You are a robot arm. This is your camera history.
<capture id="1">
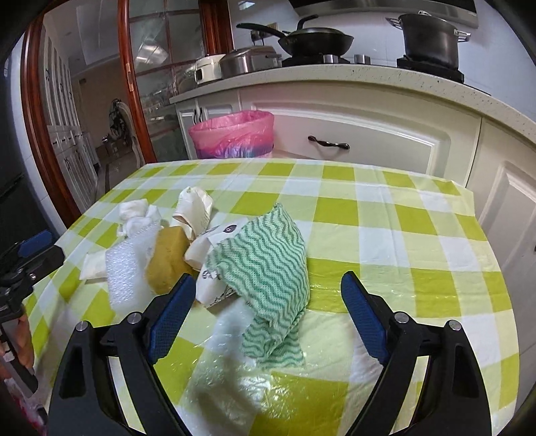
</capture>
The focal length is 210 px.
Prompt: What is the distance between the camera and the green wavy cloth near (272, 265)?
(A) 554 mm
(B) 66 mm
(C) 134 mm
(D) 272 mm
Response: C

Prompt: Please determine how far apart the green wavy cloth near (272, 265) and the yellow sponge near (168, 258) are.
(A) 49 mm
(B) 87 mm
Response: B

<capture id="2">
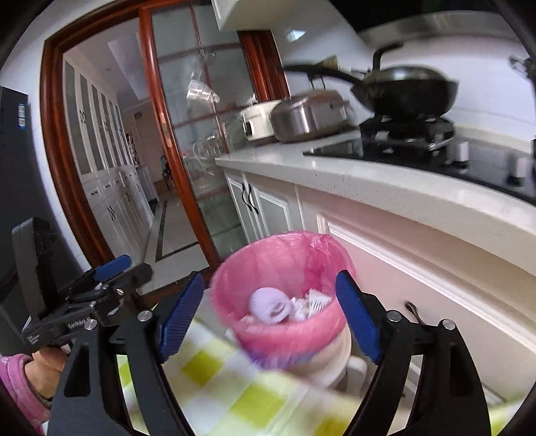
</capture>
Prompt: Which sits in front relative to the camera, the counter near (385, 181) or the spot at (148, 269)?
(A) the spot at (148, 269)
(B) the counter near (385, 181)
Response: A

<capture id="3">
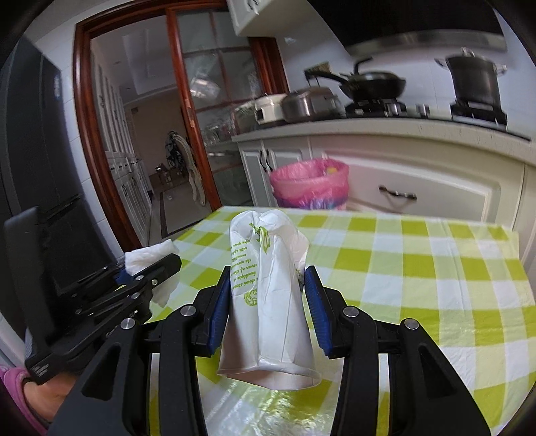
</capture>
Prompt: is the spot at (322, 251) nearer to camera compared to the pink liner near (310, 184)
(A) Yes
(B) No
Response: A

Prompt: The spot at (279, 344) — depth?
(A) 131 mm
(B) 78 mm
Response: B

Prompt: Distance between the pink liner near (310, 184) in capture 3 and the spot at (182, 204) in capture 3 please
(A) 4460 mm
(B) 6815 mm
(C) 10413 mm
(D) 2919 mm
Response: D

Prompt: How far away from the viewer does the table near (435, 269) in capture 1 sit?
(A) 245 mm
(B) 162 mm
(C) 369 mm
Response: B

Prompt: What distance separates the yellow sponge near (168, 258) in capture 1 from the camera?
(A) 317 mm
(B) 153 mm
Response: B

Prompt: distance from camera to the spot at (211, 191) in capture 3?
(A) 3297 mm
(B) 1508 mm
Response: B

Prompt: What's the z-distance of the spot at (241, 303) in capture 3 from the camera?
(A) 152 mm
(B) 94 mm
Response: B

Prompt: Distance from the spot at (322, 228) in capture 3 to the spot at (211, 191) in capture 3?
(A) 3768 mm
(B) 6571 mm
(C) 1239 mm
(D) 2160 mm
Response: C

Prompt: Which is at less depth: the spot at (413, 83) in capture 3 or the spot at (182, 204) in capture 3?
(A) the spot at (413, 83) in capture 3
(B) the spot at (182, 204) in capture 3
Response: A

